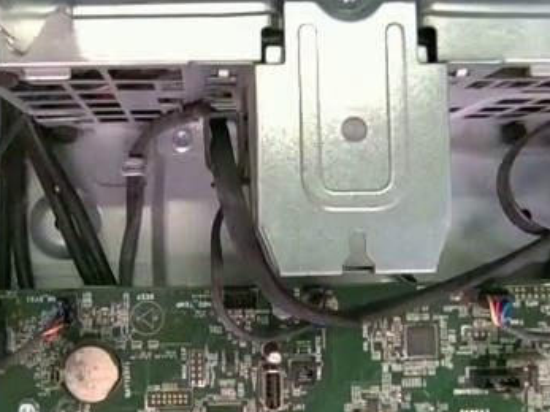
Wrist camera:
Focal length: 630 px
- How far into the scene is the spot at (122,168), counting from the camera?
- 244 mm
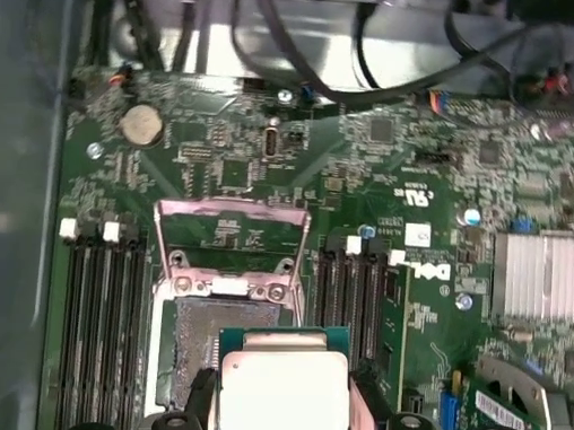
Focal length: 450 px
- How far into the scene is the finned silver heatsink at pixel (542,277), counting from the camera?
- 231 mm
